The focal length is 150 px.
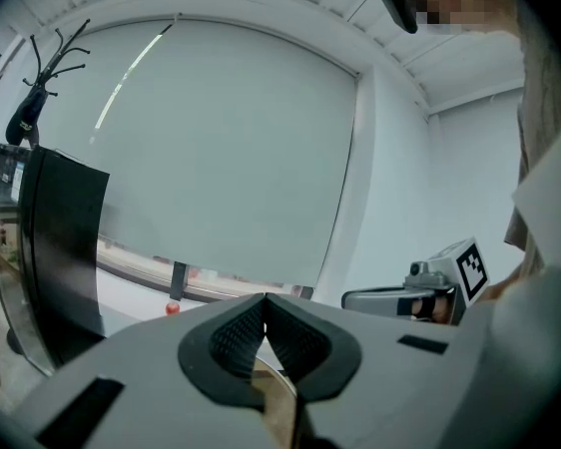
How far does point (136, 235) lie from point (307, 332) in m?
0.969

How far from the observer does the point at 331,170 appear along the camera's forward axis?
0.968m

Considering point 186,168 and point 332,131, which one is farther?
point 332,131

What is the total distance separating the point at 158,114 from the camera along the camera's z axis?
1.903ft

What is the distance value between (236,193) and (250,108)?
535mm

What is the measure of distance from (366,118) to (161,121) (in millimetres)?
1375

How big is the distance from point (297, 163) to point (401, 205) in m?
0.835

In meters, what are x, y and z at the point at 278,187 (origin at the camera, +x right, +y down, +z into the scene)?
(-0.013, -0.217, 0.854)

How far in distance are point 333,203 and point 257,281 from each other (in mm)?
812

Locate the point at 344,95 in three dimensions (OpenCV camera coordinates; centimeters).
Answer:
(55.6, -105.7, 97.2)

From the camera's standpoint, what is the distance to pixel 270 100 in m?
0.788

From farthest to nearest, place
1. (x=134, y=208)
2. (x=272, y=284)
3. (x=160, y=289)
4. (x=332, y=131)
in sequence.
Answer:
(x=272, y=284) → (x=332, y=131) → (x=160, y=289) → (x=134, y=208)

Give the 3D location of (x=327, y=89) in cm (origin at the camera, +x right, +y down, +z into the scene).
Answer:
(39.4, -104.6, 91.7)

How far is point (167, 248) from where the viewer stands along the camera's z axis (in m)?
0.679

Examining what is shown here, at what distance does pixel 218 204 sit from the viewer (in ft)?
2.469

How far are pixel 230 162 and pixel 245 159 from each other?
85mm

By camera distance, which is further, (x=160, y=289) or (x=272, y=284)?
(x=272, y=284)

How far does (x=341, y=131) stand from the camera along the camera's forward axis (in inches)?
38.50

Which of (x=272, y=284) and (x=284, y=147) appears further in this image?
(x=272, y=284)

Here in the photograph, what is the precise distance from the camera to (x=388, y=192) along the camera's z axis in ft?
2.961

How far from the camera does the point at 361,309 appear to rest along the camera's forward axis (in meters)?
0.147

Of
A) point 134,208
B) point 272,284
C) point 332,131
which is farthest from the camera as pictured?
point 272,284

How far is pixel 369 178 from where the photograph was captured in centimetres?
84.3
